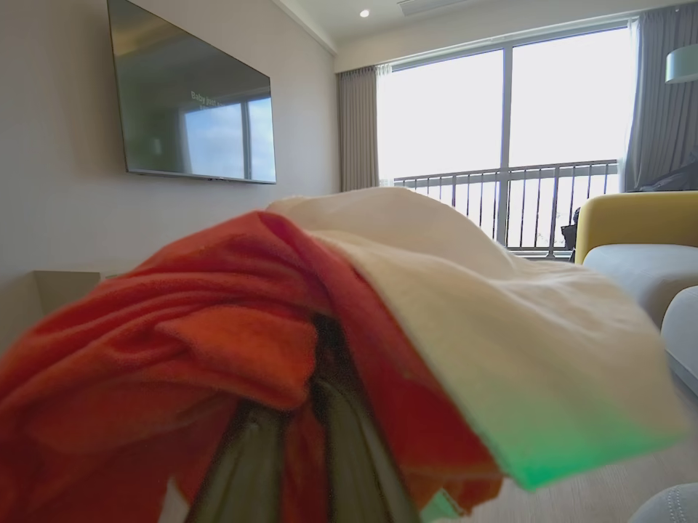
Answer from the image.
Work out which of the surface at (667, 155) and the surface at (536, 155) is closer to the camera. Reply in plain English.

the surface at (667, 155)

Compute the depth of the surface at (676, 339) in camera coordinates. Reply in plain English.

Its depth is about 1.33 m.

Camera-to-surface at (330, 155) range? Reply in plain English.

The surface at (330, 155) sits about 3.54 m away.

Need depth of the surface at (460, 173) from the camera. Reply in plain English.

Its depth is about 3.61 m.

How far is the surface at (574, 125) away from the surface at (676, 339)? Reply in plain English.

Estimated: 2.52 m.

